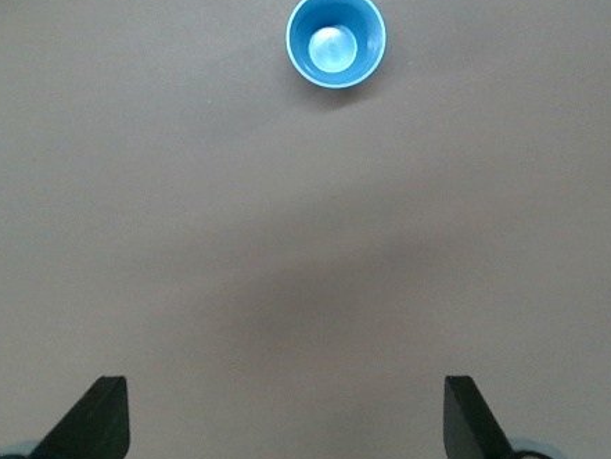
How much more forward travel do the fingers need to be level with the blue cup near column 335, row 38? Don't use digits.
three hundred seventy-two millimetres

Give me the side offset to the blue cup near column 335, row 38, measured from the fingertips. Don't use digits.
twenty-four millimetres to the right

